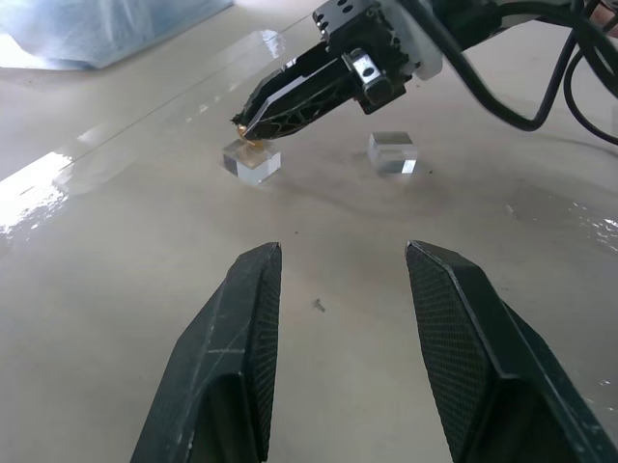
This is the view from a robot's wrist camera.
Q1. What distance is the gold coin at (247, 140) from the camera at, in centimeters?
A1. 26.9 centimeters

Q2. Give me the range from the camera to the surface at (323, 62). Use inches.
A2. 8.6 inches

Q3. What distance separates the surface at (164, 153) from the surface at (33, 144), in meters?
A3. 0.099 meters

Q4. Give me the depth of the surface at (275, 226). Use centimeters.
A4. 23.9 centimeters

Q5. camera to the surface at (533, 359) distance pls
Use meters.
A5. 0.061 meters

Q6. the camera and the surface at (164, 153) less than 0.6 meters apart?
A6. yep

